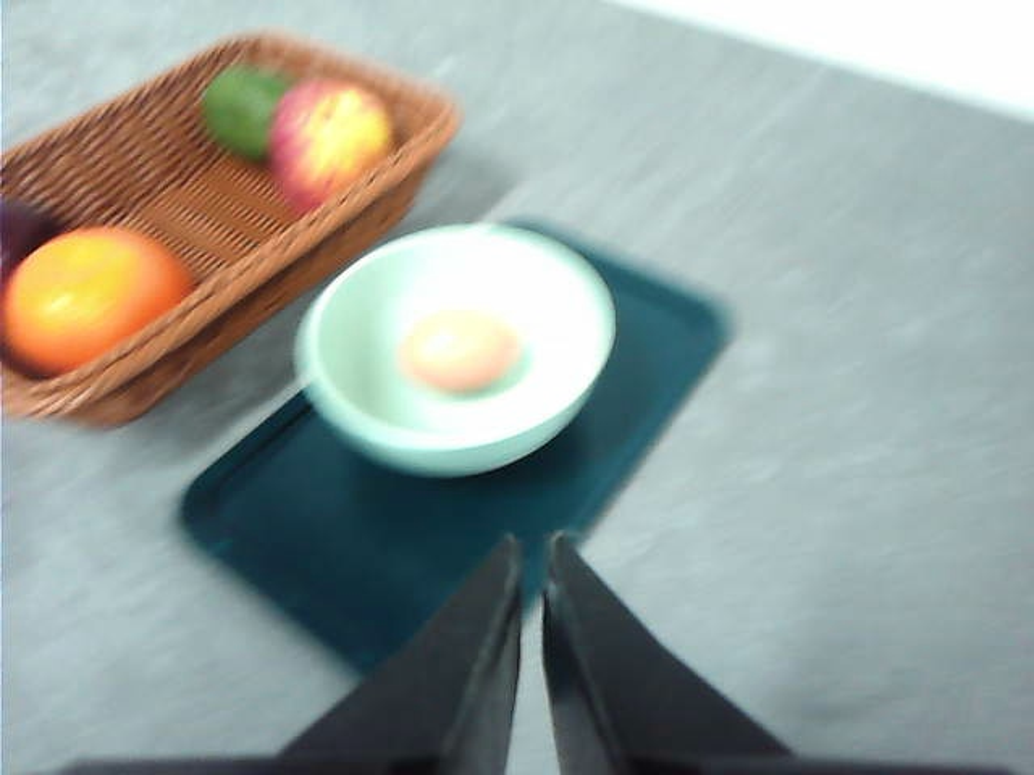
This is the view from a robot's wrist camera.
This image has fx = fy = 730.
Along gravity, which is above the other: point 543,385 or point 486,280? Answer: point 486,280
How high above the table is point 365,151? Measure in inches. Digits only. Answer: 2.4
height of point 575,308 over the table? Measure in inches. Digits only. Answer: 2.0
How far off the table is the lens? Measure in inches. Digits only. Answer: 11.6
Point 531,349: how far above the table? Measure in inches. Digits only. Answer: 1.0
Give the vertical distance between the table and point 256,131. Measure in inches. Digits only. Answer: 1.9
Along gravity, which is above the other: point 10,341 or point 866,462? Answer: point 10,341
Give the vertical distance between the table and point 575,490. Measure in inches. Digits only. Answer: 0.0
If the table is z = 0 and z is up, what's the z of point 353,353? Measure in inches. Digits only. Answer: 1.7
